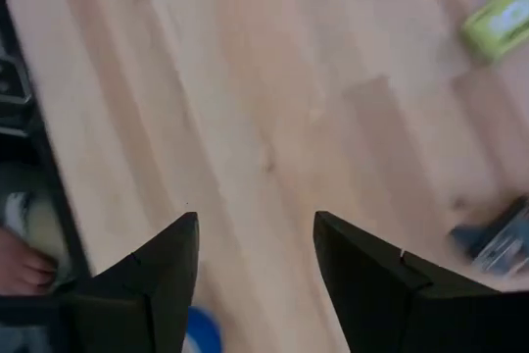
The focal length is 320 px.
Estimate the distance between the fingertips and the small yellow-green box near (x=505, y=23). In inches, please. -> 7.2 inches
